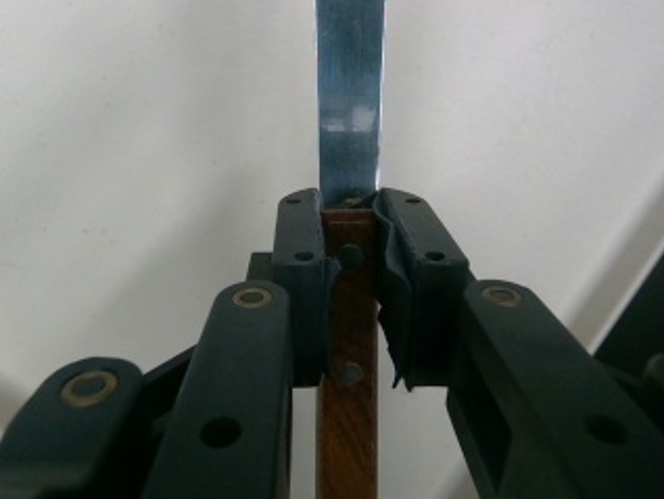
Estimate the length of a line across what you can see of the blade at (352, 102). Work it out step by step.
True span ≈ 1.3 cm
Edges: (320, 102), (378, 102)
Apparent span = 378 − 320 = 58 px
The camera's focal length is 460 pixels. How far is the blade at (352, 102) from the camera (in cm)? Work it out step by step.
Distance from the camera = focal length × true span ÷ apparent span = 460 × 1.3 ÷ 58 = 10.3 cm
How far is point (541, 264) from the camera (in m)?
0.159
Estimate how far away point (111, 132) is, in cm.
13.1
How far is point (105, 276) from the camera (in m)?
0.132
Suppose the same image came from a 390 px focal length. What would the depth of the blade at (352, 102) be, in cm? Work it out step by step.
Distance from the camera = focal length × true span ÷ apparent span = 390 × 1.3 ÷ 58 = 8.7 cm
